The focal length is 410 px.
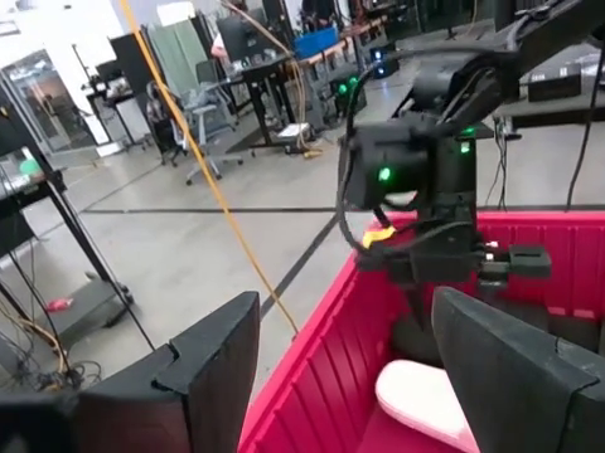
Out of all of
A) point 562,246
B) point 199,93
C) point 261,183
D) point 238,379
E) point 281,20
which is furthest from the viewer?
point 199,93

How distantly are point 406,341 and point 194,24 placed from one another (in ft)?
19.722

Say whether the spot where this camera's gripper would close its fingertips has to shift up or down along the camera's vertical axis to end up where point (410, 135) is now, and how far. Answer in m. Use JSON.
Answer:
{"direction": "up", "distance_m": 0.098}

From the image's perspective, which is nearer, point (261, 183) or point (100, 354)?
point (100, 354)

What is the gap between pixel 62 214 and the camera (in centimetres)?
243.4

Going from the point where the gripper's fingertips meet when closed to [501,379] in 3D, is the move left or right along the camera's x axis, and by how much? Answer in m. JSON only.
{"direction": "right", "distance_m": 0.025}

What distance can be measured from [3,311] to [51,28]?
4.499 m

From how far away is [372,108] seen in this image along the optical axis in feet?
15.893

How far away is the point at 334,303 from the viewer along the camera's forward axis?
1.581 feet

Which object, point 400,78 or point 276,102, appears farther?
point 400,78

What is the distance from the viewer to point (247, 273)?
8.598 ft

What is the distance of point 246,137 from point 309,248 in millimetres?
2869

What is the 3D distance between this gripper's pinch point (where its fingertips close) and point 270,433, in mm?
309

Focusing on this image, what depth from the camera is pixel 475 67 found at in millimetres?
333

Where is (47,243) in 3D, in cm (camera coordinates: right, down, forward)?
(-255.6, 17.1, 407.6)

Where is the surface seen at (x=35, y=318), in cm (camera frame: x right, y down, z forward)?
(-175.7, 61.1, 267.4)

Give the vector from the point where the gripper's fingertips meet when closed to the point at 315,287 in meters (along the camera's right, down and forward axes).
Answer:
(0.065, 0.325, 2.194)

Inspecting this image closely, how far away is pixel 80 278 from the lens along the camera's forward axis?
3.163 metres

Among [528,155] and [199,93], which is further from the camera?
[199,93]

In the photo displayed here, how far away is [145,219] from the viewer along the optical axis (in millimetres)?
3972

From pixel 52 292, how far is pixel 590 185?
3.751m

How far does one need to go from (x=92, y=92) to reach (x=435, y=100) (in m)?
6.370

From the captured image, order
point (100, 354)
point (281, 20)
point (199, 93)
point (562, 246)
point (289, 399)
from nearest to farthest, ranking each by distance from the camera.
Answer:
point (289, 399) → point (562, 246) → point (100, 354) → point (281, 20) → point (199, 93)

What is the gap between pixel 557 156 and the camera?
2763mm

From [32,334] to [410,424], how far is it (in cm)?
276.4

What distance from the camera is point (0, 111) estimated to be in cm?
201.7

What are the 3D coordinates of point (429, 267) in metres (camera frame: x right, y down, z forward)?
(0.117, 0.038, 0.376)
